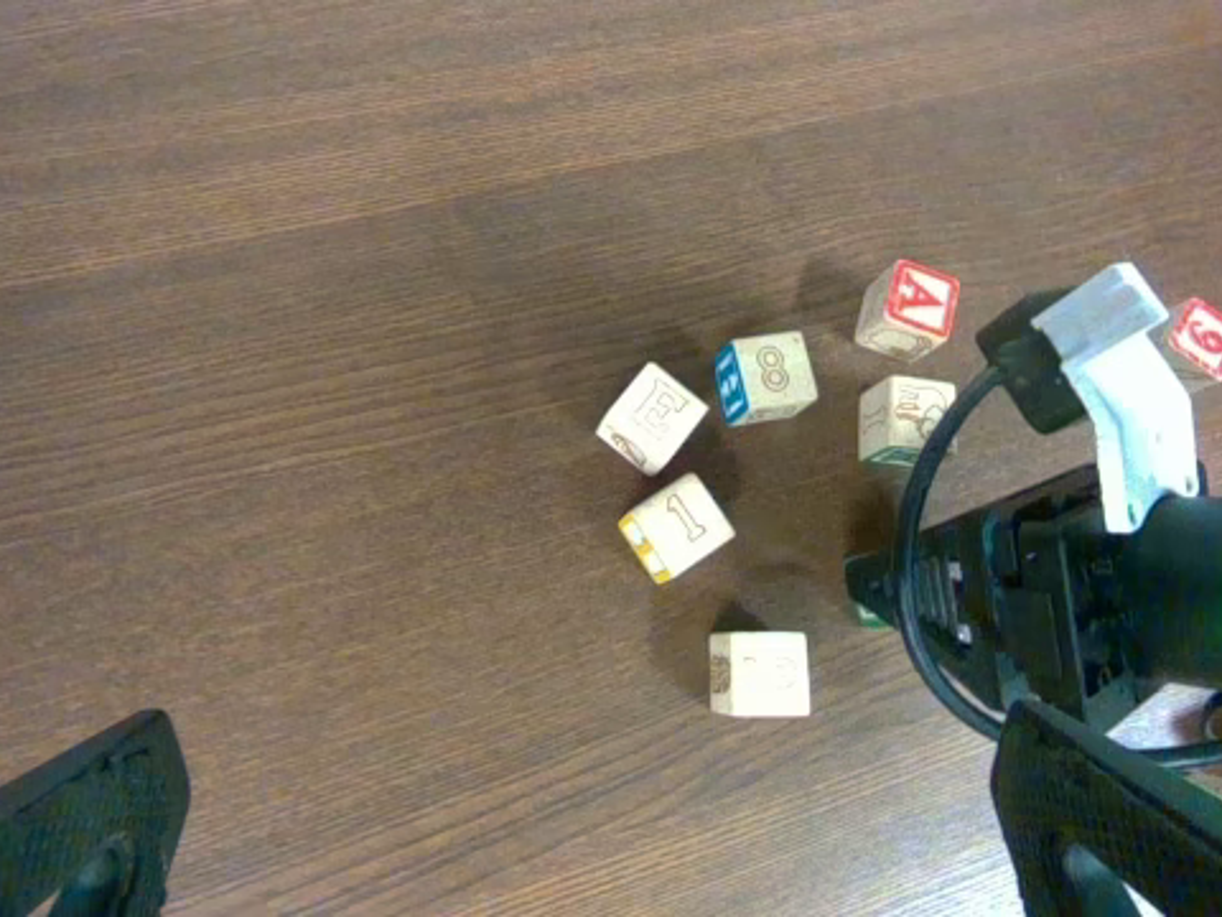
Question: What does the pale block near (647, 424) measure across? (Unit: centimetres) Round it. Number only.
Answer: 3

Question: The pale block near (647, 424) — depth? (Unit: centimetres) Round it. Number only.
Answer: 32

